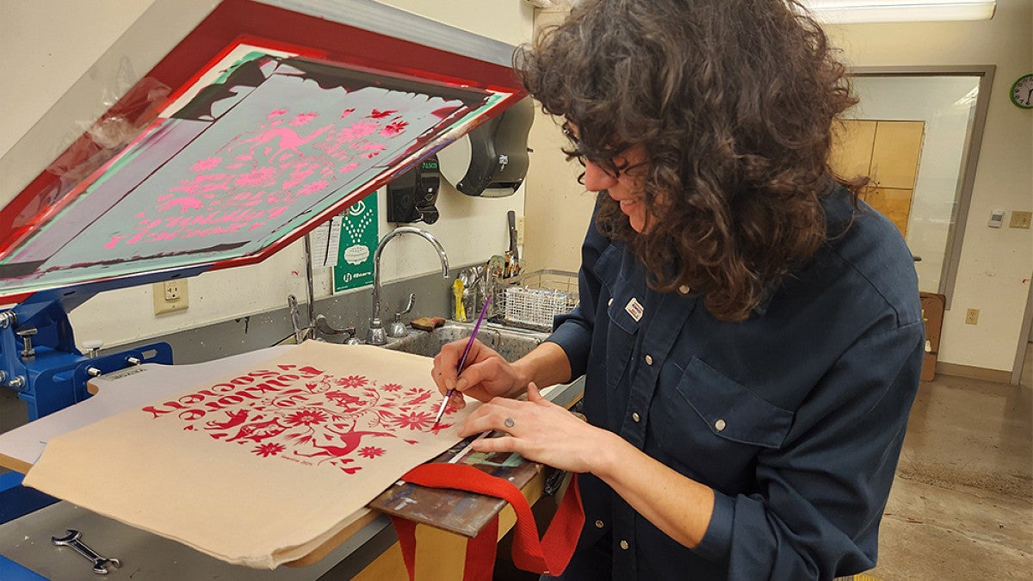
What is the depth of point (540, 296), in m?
2.225
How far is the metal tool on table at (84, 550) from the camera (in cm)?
76.7
